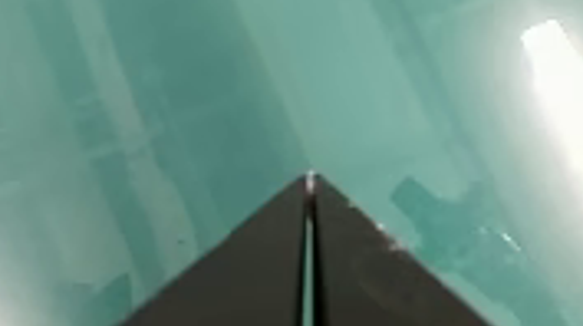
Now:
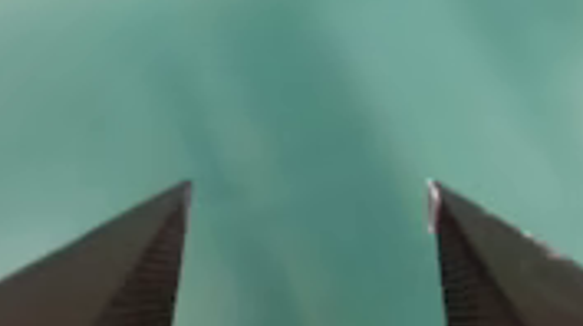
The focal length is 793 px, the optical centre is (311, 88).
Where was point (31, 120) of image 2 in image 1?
out of view
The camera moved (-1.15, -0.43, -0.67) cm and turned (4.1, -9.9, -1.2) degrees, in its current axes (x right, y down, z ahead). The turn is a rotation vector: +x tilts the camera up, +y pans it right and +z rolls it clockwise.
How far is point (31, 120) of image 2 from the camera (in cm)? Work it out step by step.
Same point in image 1: out of view, so can't triangulate
Depth by eye ≈ 51.0 cm
